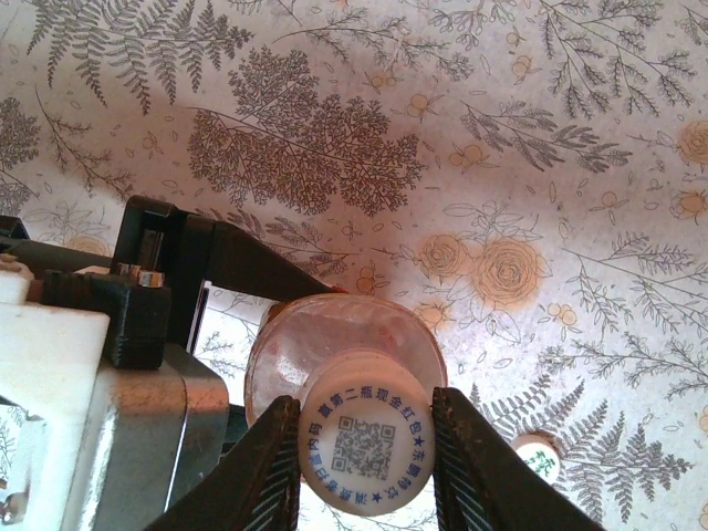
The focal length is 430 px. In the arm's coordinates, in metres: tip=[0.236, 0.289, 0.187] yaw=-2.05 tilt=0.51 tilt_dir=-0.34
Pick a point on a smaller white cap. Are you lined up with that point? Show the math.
Smaller white cap: pixel (537, 453)
Where the gripper would land: (364, 413)
Gap right in the image: about 0.091 m
Gap up in the image: about -0.075 m
Image right, in the arm's axes = (cos(yaw), sin(yaw)) = (cos(-2.05), sin(-2.05)) = (-0.461, -0.887)
Image up, in the arm's axes = (-sin(yaw), cos(yaw)) = (0.887, -0.461)
Move = gap right * image right + gap up * image up = 0.091 * (-0.461, -0.887) + (-0.075) * (0.887, -0.461) = (-0.108, -0.046) m
Goal = tip + move = (0.236, 0.289) + (-0.108, -0.046) = (0.128, 0.243) m
Distance to move = sqrt((-0.108)^2 + (-0.046)^2) = 0.117 m
Lined up (within 0.02 m)? 0.117 >= 0.02, so no
